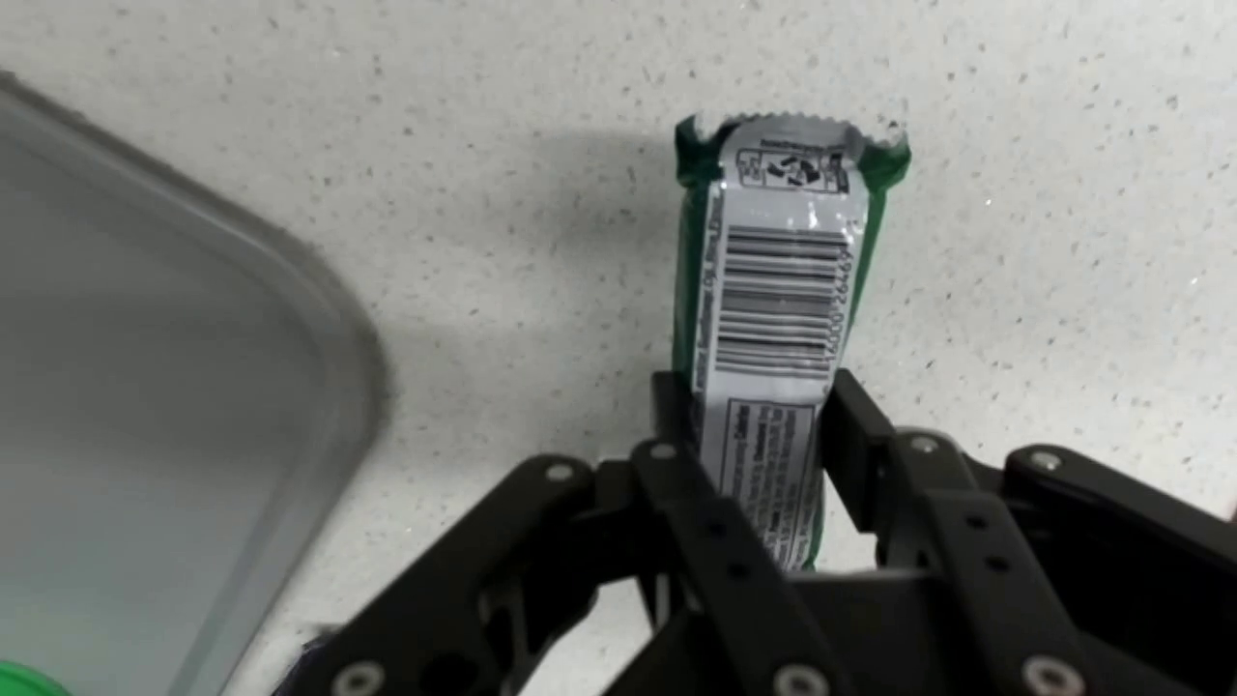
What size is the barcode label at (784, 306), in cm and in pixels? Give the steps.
Physical size ≈ 3.1 cm
Endpoints: (780, 375), (789, 229)
Size in the image = √((789 - 780)² + (375 - 229)²) = 146 px
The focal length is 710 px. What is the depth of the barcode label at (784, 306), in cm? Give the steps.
Depth = focal length × physical size / size in the image = 710 × 3.1 / 146 = 15.1 cm
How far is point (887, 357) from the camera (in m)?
0.23
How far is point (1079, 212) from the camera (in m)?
0.20
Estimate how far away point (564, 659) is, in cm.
29.8
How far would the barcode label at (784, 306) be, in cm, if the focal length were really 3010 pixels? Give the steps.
Depth = focal length × physical size / size in the image = 3010 × 3.1 / 146 = 63.9 cm
